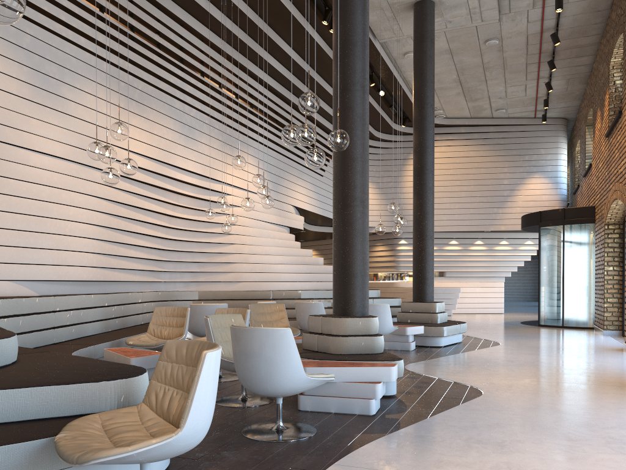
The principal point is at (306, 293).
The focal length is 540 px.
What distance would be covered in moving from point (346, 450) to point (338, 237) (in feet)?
8.55

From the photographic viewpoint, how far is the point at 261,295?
10.5m

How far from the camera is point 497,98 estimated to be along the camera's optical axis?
14.9m

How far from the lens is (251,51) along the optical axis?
33.3ft

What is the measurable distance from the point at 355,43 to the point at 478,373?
3.84 meters

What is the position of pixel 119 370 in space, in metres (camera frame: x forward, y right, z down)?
(3.06, -1.06, 0.44)

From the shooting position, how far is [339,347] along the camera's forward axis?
5.20 metres

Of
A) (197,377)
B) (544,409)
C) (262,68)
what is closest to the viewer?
(197,377)

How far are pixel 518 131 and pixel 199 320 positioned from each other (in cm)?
1334

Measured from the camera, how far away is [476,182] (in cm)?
1702

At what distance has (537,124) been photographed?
1667 cm

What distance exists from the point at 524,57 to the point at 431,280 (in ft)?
20.9

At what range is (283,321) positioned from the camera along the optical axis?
7716mm

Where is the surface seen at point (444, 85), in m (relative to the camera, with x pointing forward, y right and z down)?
(13.93, 3.55, -5.36)

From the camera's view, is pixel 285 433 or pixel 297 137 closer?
pixel 285 433

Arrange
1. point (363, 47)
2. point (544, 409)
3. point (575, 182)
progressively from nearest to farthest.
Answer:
point (544, 409) → point (363, 47) → point (575, 182)

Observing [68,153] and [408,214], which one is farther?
[408,214]

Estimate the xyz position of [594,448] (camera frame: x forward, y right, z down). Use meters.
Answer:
(3.40, 1.82, 0.98)

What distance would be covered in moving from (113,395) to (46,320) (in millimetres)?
3487

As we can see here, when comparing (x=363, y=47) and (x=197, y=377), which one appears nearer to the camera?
(x=197, y=377)

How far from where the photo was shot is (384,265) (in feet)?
60.7

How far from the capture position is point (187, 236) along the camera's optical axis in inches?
375

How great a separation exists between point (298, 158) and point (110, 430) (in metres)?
11.2
